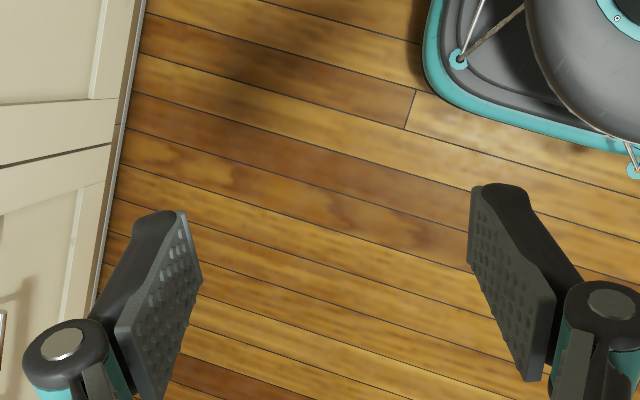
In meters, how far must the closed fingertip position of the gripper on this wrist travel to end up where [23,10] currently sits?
0.577

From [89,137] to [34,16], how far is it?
7.95 inches

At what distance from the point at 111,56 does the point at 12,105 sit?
194 mm

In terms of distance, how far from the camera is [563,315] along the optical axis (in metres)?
0.098

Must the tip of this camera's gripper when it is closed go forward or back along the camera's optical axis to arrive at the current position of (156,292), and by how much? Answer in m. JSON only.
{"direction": "back", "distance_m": 0.021}

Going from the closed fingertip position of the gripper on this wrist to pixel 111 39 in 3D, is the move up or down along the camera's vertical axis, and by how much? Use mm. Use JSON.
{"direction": "up", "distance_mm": 238}

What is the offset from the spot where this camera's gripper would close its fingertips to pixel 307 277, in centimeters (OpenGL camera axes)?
(-2.6, -13.3, -83.7)

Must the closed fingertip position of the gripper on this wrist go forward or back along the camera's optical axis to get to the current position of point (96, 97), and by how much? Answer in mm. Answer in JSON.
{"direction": "forward", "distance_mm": 595}

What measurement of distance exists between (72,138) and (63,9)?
0.170 meters

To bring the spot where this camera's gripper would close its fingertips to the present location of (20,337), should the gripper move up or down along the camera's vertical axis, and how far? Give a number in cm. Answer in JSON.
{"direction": "down", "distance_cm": 18.4}

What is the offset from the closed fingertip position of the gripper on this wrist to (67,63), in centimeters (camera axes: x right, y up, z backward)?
(-32.5, 18.8, -52.3)

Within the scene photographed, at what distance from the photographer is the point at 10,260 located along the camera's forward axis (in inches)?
26.23

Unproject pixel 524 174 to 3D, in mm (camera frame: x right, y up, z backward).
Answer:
(344, 43, -868)

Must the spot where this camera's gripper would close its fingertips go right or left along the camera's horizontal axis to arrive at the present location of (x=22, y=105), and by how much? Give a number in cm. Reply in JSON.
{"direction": "left", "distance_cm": 34.3}

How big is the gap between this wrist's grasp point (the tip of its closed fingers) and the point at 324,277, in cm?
84.2

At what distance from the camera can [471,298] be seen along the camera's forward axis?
3.055 feet

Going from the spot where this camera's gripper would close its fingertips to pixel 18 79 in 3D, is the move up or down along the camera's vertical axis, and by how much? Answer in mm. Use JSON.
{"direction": "up", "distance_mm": 150}

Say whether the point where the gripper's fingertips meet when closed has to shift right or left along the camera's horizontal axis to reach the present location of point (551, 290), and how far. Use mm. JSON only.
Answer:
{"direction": "right", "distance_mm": 41}

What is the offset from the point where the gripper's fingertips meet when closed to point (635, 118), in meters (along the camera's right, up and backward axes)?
(0.311, 0.094, -0.377)

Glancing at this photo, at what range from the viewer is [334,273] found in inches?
37.88
